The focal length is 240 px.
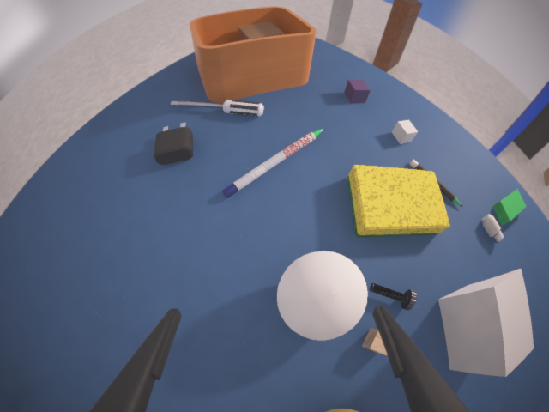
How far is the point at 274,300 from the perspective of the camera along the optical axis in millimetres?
195

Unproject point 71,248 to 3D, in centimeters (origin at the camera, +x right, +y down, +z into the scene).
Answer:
(-22.8, 4.8, 20.1)

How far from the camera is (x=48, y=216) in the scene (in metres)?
0.214

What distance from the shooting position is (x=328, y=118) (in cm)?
28.9

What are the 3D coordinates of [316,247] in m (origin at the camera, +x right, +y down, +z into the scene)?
(0.038, 0.038, 0.217)

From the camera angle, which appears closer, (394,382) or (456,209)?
(394,382)

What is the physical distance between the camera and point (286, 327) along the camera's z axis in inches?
7.30

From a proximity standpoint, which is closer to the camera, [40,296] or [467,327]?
[467,327]

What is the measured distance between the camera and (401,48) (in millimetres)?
1484

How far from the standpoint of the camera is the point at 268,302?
0.194 metres

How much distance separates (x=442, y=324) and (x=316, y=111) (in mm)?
292

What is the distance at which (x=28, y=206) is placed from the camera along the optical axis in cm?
21.8

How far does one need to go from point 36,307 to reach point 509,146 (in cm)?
280.9

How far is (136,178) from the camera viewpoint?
242 mm

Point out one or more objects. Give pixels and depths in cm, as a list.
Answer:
- charger (173, 145): 23.2 cm
- pen (268, 164): 24.3 cm
- ball (322, 295): 13.6 cm
- bolt (405, 299): 18.5 cm
- block (374, 342): 16.4 cm
- sponge (395, 202): 21.2 cm

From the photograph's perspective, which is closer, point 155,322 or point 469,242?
point 155,322

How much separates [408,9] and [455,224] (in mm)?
1728

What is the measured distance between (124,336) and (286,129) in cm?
28.2
